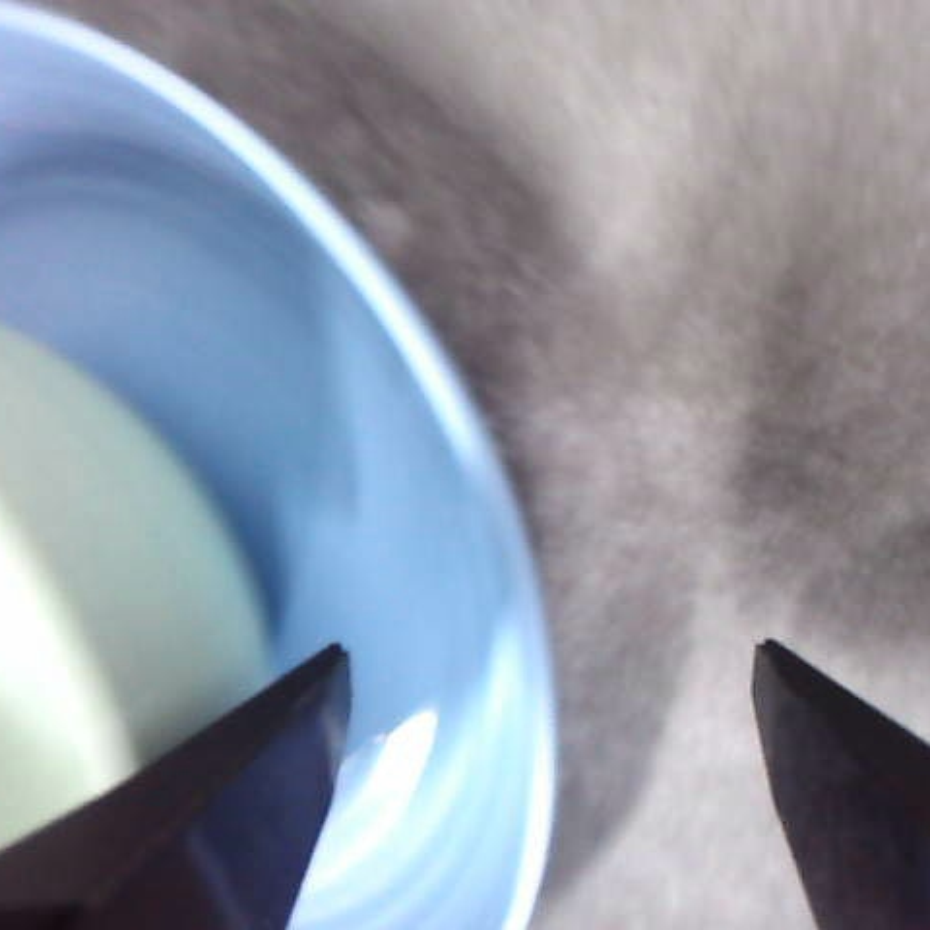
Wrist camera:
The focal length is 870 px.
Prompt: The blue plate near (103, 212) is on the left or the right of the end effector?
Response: left

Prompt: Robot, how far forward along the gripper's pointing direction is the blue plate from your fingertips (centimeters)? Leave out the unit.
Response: 4.5

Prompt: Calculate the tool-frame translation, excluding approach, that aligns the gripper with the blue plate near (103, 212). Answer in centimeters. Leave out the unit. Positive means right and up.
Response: (-7.3, 5.8)

